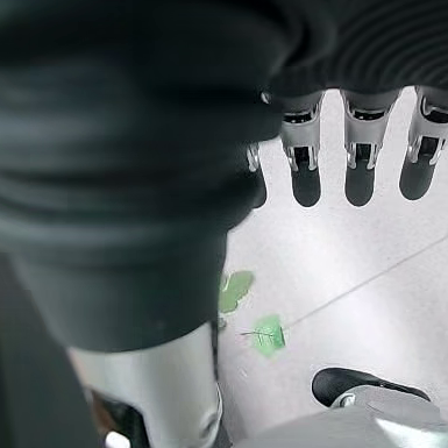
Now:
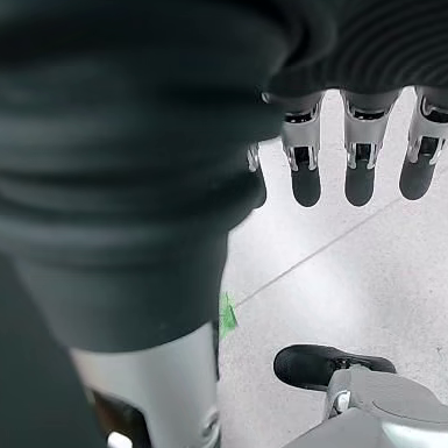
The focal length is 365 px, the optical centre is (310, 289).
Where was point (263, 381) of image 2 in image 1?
[302, 399]
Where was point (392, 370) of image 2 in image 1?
[425, 402]
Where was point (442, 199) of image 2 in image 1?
out of view
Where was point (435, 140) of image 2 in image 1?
on the gripper
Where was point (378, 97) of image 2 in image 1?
on the gripper
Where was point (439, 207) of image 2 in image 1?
out of view
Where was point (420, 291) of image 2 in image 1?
out of view
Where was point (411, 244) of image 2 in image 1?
out of view
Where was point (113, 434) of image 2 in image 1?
on the gripper
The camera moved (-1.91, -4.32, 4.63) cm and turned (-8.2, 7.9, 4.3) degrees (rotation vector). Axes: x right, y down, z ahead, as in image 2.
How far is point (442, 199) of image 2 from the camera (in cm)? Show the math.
In image 1: out of view, so can't triangulate
Estimated depth ≈ 61.2 cm
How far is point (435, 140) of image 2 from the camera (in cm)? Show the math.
In image 1: it moves with the camera, so can't triangulate
Estimated depth ≈ 14.6 cm
